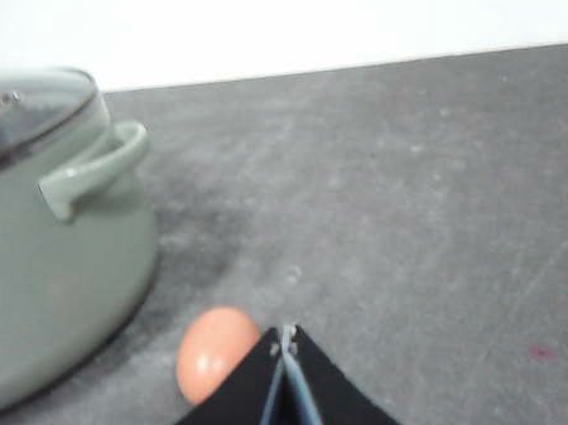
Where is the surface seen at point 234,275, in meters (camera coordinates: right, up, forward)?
(-0.035, -0.044, 0.398)

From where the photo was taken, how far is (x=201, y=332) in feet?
0.964

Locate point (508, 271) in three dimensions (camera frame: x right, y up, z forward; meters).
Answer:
(0.135, -0.036, 0.343)

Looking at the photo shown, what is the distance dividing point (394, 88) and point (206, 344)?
1.528ft

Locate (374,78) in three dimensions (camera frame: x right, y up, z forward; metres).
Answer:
(0.112, 0.166, 0.714)

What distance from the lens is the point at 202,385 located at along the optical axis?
27.5cm

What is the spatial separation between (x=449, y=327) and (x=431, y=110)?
1.089 feet

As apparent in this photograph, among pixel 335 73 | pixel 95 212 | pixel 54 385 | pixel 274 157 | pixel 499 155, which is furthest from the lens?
pixel 335 73

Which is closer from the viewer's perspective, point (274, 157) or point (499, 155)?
point (499, 155)

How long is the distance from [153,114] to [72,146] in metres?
0.475

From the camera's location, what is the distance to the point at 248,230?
1.477ft

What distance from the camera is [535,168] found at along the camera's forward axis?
44.4 centimetres

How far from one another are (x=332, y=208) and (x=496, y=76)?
307 mm

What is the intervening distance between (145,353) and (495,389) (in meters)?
0.199

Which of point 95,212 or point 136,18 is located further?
point 136,18

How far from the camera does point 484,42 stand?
714 mm

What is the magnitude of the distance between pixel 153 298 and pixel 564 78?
0.470 metres

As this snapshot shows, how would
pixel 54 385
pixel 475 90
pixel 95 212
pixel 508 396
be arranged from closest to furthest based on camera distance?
pixel 508 396 < pixel 95 212 < pixel 54 385 < pixel 475 90

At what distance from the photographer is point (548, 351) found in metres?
0.283

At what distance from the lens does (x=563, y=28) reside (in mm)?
679

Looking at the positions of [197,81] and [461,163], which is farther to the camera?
[197,81]

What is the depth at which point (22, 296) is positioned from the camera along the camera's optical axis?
0.936 ft

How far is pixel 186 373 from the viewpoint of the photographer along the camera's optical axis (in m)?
0.282
